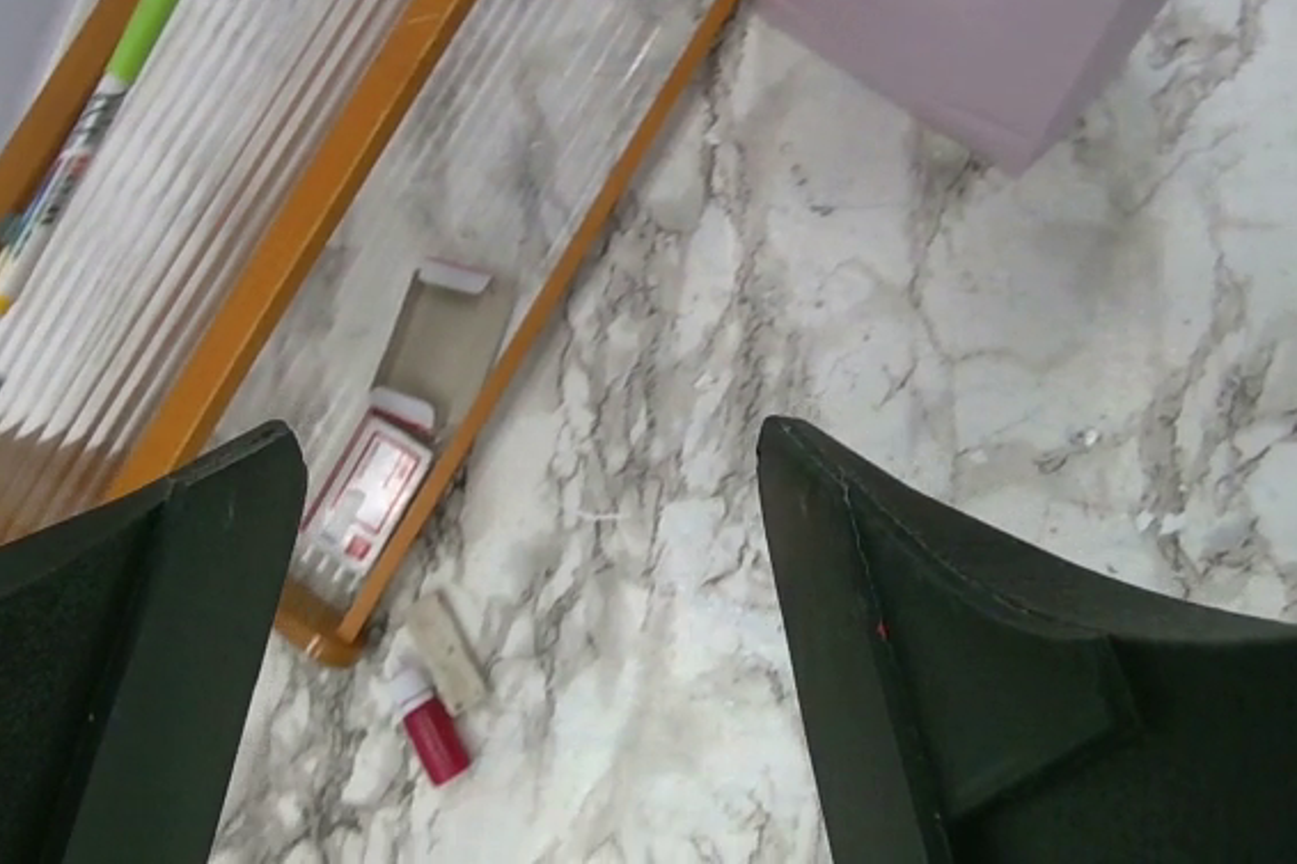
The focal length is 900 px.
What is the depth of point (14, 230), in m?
0.343
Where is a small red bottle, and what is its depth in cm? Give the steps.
Position in the image: (429, 725)
Endpoints: (401, 668), (455, 777)
Apparent span = sqrt((455 - 401)^2 + (777 - 668)^2) = 122 px
Actual span ≈ 5.3 cm
Distance = focal length * actual span / apparent span = 900 * 5.3 / 122 = 39.1 cm
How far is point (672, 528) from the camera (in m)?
0.413
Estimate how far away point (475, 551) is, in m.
0.433
